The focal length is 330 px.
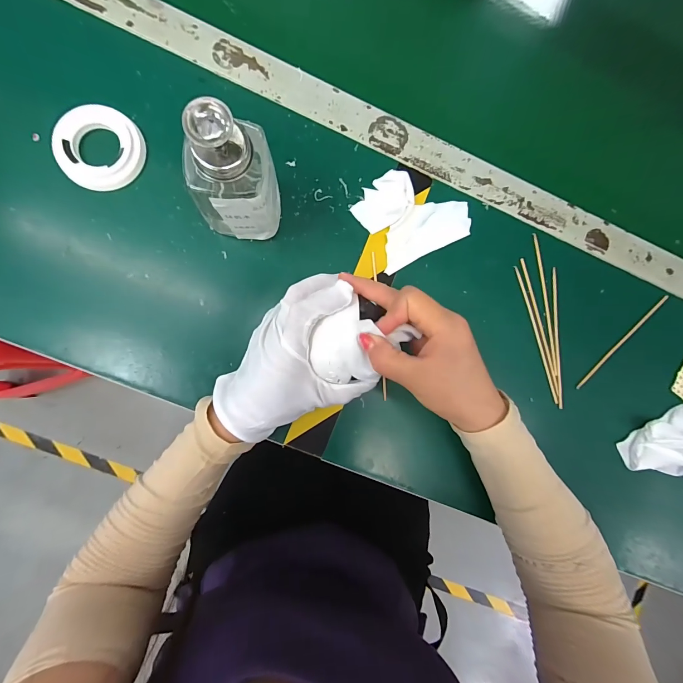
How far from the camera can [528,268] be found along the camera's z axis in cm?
33.8

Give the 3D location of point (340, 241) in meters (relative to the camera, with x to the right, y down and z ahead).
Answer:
(-0.001, -0.097, 0.317)

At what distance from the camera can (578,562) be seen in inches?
9.62

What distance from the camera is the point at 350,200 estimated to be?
31.9 cm

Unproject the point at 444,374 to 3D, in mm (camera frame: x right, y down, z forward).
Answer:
(67, 21, 214)

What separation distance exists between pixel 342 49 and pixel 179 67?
2.622ft

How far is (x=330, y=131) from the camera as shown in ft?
1.05

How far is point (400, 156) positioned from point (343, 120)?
0.219 feet

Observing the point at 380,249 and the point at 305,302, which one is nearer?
the point at 305,302

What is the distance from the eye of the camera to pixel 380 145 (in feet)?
1.07

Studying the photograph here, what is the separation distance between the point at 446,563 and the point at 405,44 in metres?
1.65

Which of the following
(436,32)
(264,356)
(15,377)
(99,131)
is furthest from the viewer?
(15,377)

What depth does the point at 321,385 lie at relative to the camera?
0.846 ft

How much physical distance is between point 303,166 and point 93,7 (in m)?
0.24

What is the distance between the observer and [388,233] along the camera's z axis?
1.045 ft

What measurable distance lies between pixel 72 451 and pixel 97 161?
1069 millimetres

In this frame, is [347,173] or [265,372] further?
[347,173]

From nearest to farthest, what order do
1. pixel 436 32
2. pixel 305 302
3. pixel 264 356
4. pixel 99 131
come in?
pixel 305 302 → pixel 264 356 → pixel 99 131 → pixel 436 32

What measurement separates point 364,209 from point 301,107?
11.7cm

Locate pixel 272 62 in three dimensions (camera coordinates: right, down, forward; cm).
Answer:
(-6.7, -27.0, 31.6)

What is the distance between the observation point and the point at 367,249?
31.9 cm

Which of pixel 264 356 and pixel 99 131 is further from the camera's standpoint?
pixel 99 131

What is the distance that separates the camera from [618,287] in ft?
1.14
